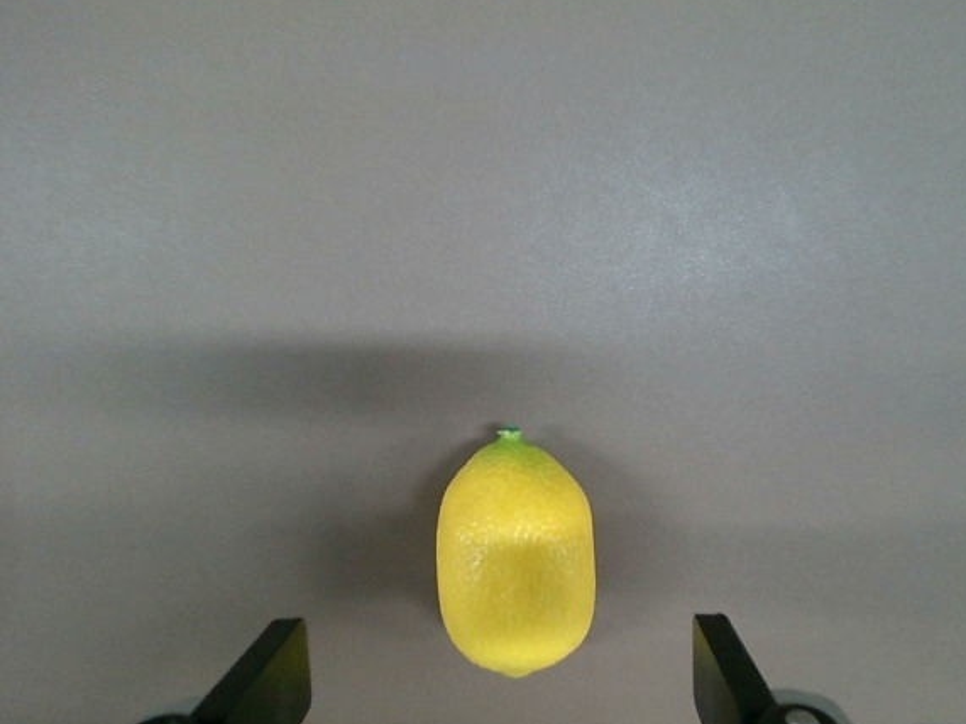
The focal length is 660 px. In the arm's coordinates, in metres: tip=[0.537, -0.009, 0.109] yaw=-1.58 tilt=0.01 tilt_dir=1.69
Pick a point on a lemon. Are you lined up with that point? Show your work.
Lemon: pixel (516, 526)
Spot straight below the gripper: (513, 544)
Error right in the picture ≈ 0.001 m
Error up in the picture ≈ 0.005 m
Picture right, in the arm's axes = (cos(yaw), sin(yaw)) = (cos(-1.58), sin(-1.58)) = (-0.009, -1.000)
Picture up, in the arm's axes = (-sin(yaw), cos(yaw)) = (1.000, -0.009)
Move = error right × picture right + error up × picture up = 0.001 × (-0.009, -1.000) + 0.005 × (1.000, -0.009) = (0.005, -0.001) m
New position = tip + move = (0.537, -0.009) + (0.005, -0.001) = (0.542, -0.010) m
Length of the move = √(0.005² + (-0.001)²) = 0.005 m
Lined up (within 0.02 m)? 0.005 < 0.02, so yes
